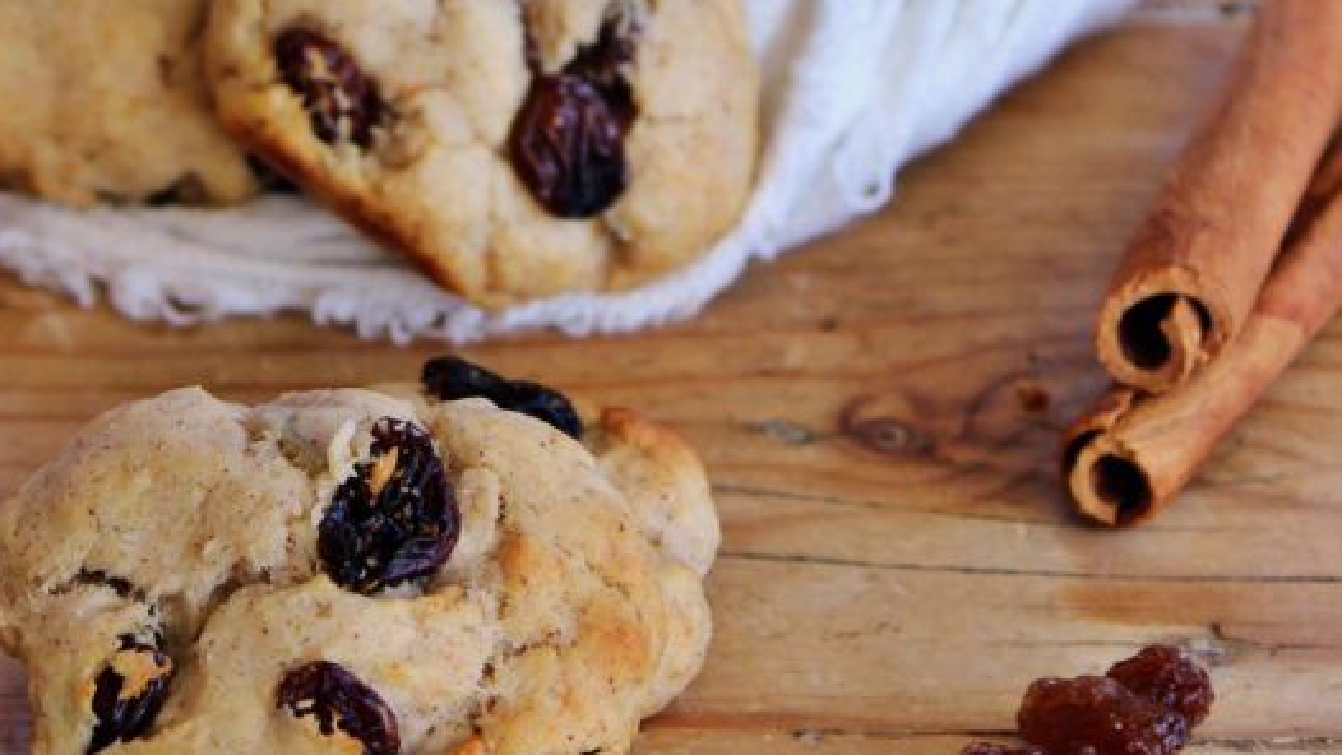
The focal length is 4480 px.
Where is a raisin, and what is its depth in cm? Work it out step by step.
Pixel: (1123, 707)
Endpoints: (1016, 725), (1213, 695)
Apparent size = √((1213 - 1016)² + (725 - 695)²) = 199 px
Physical size ≈ 1.6 cm
Distance = focal length · physical size / apparent size = 4480 · 1.6 / 199 = 36.0 cm
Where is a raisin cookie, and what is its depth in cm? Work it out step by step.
Pixel: (340, 651)
Endpoints: (31, 735), (710, 557)
Apparent size = √((710 - 31)² + (735 - 557)²) = 702 px
Physical size ≈ 5.6 cm
Distance = focal length · physical size / apparent size = 4480 · 5.6 / 702 = 35.7 cm
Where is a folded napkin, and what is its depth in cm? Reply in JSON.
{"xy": [807, 3], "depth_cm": 43.8}
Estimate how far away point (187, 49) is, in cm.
42.3
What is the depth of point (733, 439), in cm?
40.5
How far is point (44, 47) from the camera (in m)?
0.424
